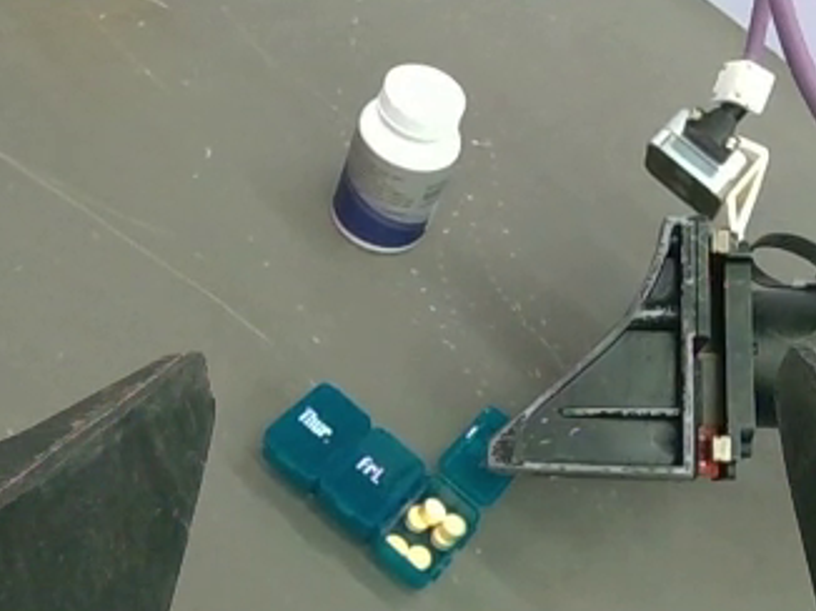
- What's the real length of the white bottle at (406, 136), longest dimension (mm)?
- About 96 mm
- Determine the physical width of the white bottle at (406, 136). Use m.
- About 0.048 m
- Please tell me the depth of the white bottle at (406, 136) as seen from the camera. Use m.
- About 0.452 m
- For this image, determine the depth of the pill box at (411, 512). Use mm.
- About 392 mm
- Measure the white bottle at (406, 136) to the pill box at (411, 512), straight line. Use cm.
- About 16.9 cm
